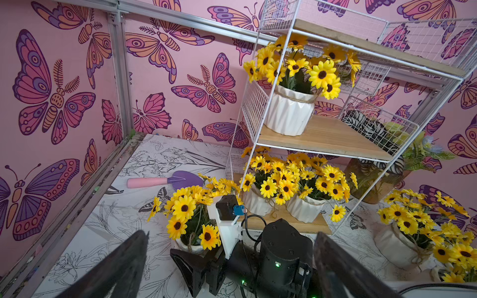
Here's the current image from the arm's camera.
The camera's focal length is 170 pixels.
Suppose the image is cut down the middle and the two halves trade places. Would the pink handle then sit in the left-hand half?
No.
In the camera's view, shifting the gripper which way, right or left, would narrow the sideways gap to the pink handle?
Left.
